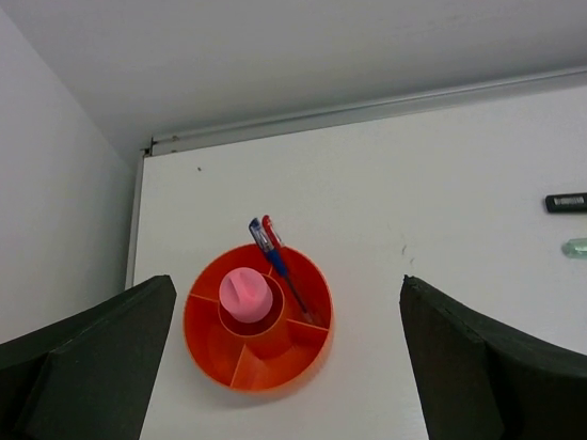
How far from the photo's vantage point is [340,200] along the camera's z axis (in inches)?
22.12

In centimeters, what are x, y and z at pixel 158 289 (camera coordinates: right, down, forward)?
(-4.4, 2.3, 13.6)

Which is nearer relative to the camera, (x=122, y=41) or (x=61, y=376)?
(x=61, y=376)

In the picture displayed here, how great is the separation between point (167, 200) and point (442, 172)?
385 mm

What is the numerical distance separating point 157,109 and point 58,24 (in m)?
0.17

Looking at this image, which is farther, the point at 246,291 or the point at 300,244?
the point at 300,244

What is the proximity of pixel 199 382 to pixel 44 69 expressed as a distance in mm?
457

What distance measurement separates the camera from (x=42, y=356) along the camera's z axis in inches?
3.10

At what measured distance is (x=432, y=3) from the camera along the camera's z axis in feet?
1.82

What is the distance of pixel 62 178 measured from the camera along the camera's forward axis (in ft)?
1.86

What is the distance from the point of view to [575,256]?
1.568 ft

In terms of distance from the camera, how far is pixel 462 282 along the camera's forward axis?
19.06 inches

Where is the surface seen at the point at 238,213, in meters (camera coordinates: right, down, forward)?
(-0.075, -0.009, 0.574)

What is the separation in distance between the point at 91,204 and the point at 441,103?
0.55m

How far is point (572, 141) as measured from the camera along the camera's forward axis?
55.8 cm

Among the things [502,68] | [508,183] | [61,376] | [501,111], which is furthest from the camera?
[502,68]

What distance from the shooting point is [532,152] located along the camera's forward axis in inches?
21.98

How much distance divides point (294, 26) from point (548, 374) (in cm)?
58.0

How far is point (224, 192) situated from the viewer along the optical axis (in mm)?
594

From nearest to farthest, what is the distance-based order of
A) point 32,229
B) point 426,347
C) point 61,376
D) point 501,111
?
point 61,376, point 426,347, point 32,229, point 501,111

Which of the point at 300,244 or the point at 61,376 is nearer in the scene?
the point at 61,376

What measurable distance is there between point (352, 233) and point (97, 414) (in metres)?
0.46

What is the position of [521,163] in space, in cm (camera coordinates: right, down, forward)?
(30.5, -7.5, 55.2)
